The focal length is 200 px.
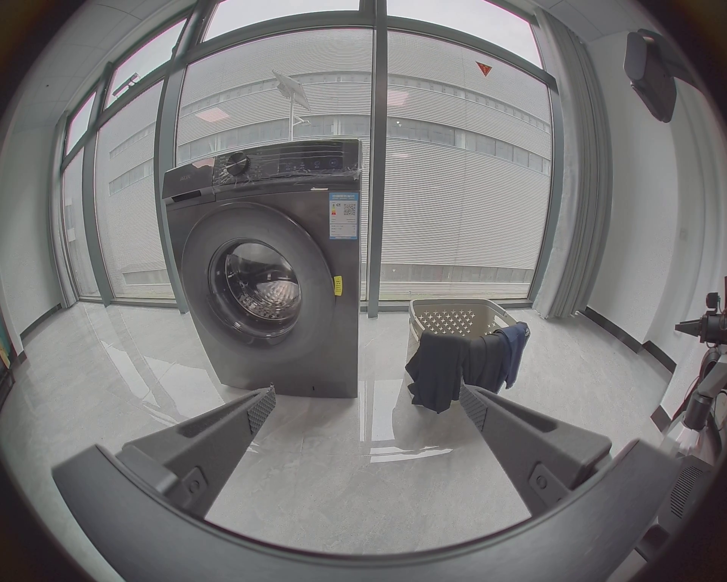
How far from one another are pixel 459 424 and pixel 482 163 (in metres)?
1.509

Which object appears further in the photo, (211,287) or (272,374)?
(272,374)

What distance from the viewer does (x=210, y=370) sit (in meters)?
0.772

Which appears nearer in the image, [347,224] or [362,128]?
[347,224]

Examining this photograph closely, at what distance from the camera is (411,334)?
696 mm

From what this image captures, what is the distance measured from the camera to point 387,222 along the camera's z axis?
3.989 ft

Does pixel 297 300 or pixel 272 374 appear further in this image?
pixel 272 374

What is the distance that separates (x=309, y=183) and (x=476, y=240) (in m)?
1.297

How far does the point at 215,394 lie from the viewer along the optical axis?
0.652 meters

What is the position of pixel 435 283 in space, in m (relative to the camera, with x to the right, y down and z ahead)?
(0.533, -0.051, 1.404)

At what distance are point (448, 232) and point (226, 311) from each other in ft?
4.343

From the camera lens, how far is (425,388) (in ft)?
1.778

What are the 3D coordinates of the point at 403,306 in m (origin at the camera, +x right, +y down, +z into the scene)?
(0.287, 0.111, 1.369)

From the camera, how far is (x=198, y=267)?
18.34 inches

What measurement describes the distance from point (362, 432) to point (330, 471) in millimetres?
170

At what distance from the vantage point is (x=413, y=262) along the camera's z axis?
133.0 centimetres

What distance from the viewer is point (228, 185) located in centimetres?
39.1

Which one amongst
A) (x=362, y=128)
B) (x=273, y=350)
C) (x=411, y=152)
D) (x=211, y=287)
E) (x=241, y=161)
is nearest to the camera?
(x=241, y=161)

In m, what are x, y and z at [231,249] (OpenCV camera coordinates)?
(-0.368, -0.115, 0.481)

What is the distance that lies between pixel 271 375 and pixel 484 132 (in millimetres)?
1834

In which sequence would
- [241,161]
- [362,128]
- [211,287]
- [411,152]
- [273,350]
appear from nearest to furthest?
[241,161], [211,287], [273,350], [362,128], [411,152]

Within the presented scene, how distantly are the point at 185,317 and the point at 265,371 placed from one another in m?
1.152

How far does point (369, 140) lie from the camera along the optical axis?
0.969 m
